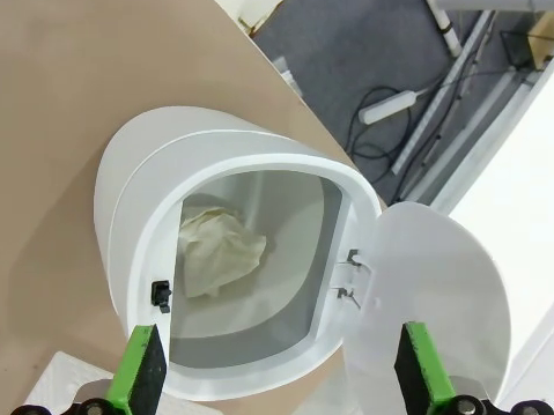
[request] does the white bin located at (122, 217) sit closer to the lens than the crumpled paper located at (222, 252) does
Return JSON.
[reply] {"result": true}
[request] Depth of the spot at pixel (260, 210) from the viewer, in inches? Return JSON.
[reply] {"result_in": 11.6}
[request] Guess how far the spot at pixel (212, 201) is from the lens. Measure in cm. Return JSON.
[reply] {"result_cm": 30.4}
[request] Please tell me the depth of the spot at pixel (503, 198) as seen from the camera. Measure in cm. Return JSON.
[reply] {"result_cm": 53.3}
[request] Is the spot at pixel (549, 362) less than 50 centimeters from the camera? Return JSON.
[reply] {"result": false}
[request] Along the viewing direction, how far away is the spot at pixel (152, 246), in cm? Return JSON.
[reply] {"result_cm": 15.8}
